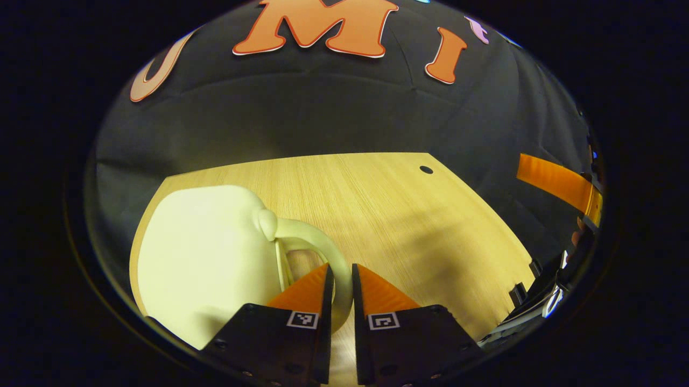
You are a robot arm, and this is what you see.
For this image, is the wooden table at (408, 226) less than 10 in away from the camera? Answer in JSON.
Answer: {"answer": false}
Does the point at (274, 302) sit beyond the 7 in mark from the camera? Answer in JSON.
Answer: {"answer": false}
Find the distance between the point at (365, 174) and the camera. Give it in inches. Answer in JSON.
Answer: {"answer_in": 21.4}
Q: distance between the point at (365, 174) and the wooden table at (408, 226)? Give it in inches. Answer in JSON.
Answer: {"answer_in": 9.3}
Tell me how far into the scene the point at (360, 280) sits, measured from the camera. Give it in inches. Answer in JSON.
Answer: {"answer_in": 4.9}
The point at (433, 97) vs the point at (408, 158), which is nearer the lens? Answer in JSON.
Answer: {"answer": "point at (433, 97)"}
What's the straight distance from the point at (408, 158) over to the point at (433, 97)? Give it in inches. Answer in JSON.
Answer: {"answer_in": 12.4}
